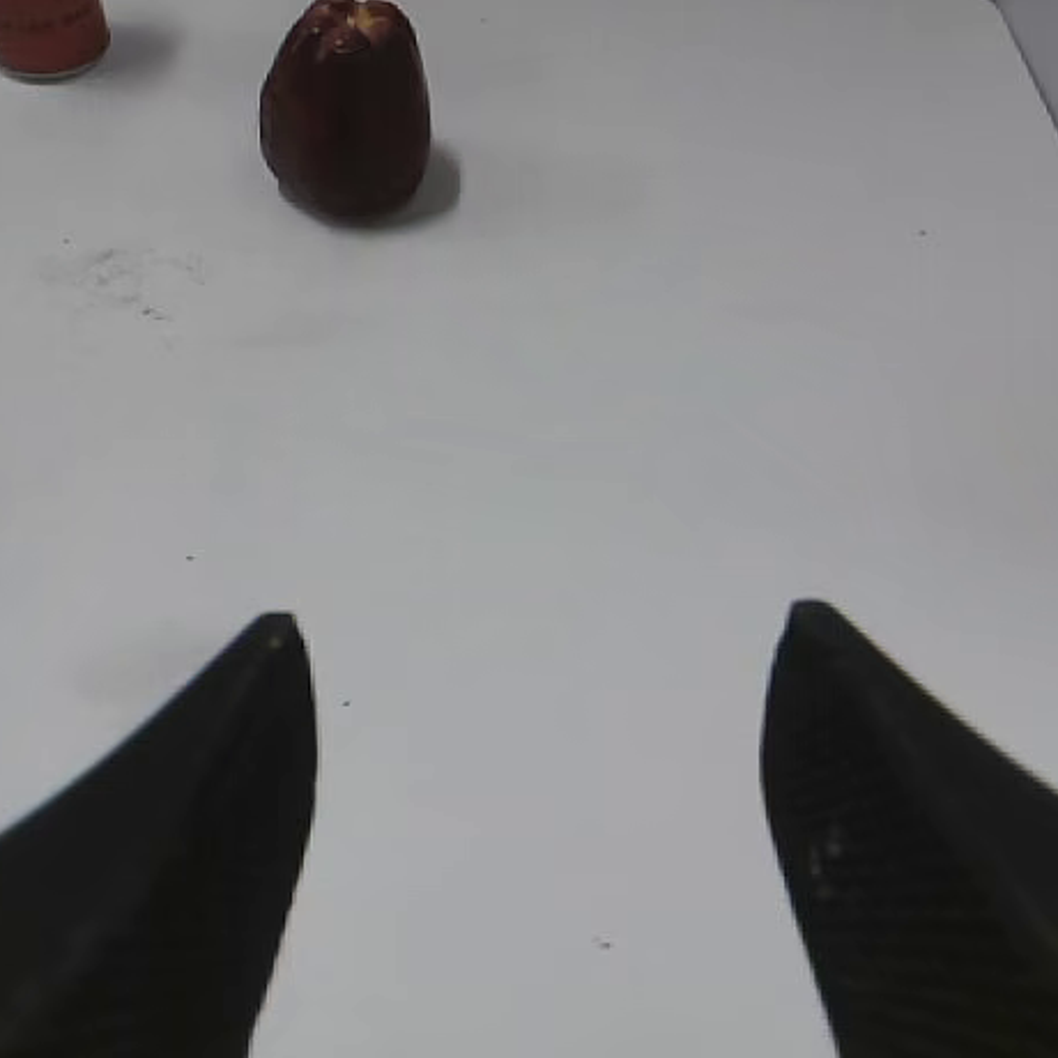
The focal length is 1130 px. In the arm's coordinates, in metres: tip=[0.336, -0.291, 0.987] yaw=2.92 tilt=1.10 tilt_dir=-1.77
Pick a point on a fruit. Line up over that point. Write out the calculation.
Fruit: pixel (350, 109)
Spot straight below the gripper: below the picture
Error right in the picture: about -0.079 m
Error up in the picture: about 0.343 m
Picture right, in the arm's axes = (cos(yaw), sin(yaw)) = (cos(2.92), sin(2.92)) = (-0.976, 0.220)
Picture up, in the arm's axes = (-sin(yaw), cos(yaw)) = (-0.220, -0.976)
Move = error right * picture right + error up * picture up = -0.079 * (-0.976, 0.220) + 0.343 * (-0.220, -0.976) = (0.002, -0.352) m
New position = tip + move = (0.336, -0.291) + (0.002, -0.352) = (0.338, -0.643) m
Length of the move = sqrt(0.002^2 + (-0.352)^2) = 0.352 m
Lined up before the move (within 0.02 m)? 0.352 >= 0.02, so no
